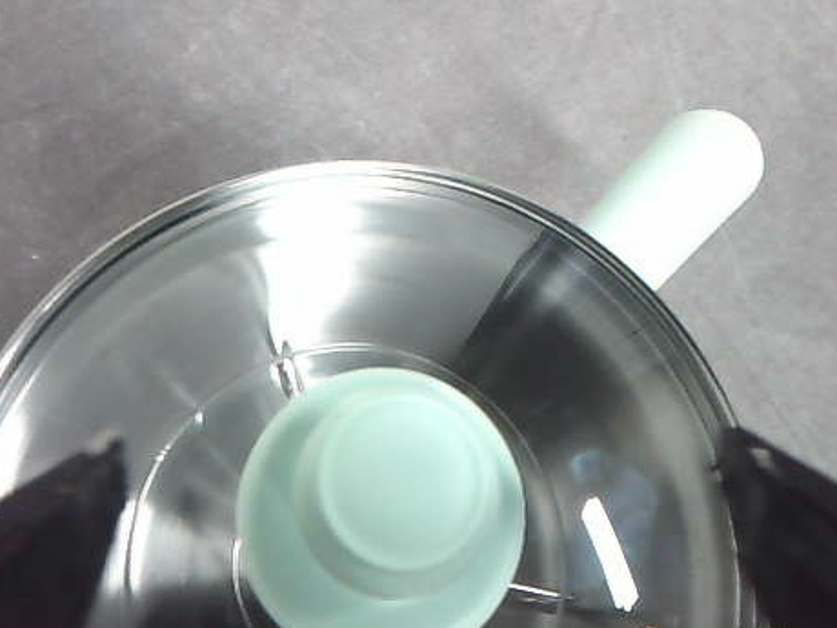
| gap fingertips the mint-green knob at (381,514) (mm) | 11 |
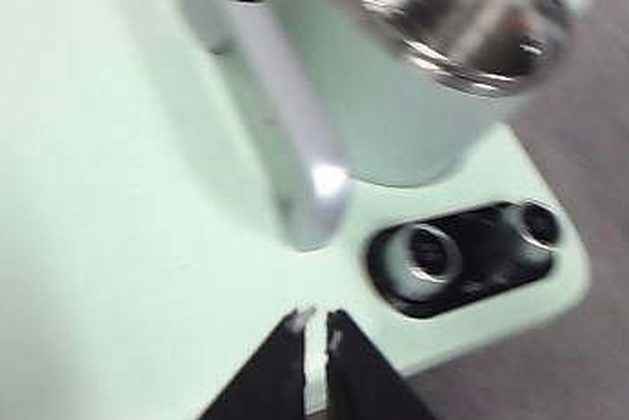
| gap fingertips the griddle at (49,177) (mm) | 217 |
